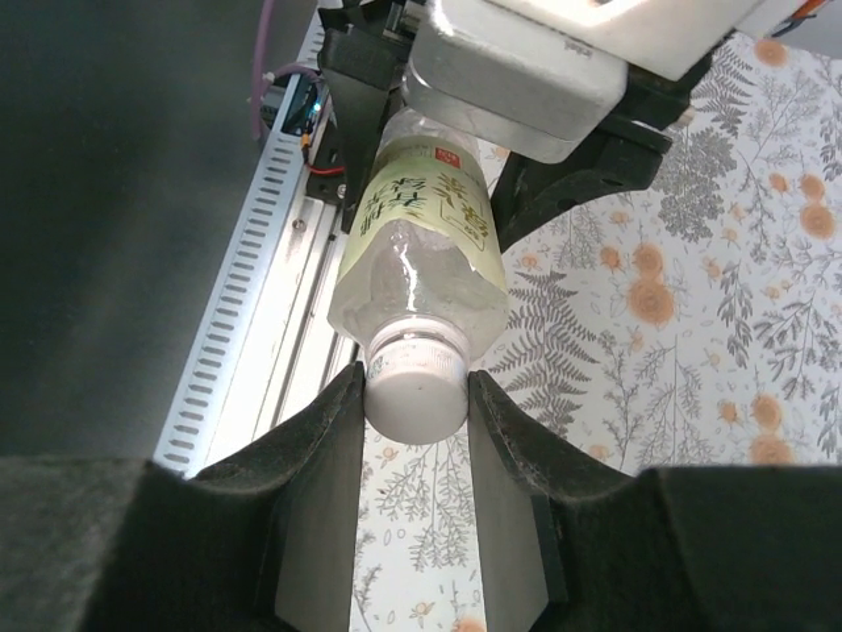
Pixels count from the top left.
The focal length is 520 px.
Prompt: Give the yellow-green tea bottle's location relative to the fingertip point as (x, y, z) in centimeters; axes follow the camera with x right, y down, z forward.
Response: (0.0, -5.1, 2.2)

